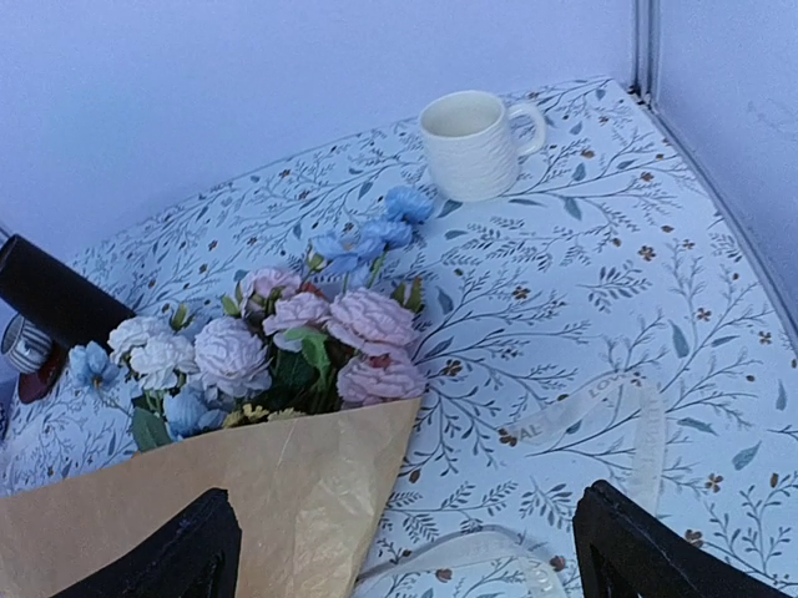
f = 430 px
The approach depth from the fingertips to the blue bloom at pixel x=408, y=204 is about 14.0 in.
